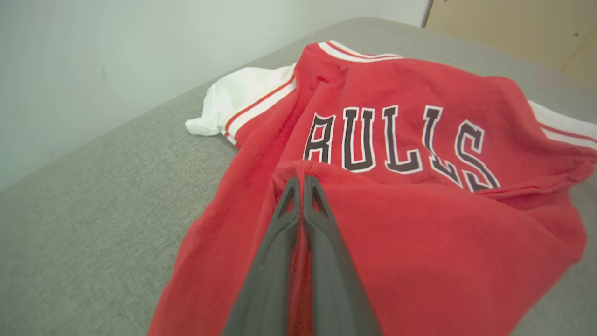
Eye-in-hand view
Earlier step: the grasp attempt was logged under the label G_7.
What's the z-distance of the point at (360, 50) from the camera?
The distance from the camera to the point at (360, 50) is 33 centimetres.
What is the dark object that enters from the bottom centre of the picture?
It is the gripper, with two dark, narrow fingers close together.
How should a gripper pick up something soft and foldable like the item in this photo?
Pinch a fold of the fabric gently and lift slowly so it doesn't snag or slip.
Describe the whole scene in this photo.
A red garment with white and red striped trim and dark lettering lies rumpled on a grey surface. A dark two-fingered gripper reaches in from the bottom, and a pale wall is visible behind.
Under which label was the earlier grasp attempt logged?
The grasp attempt was logged under the label G_7.
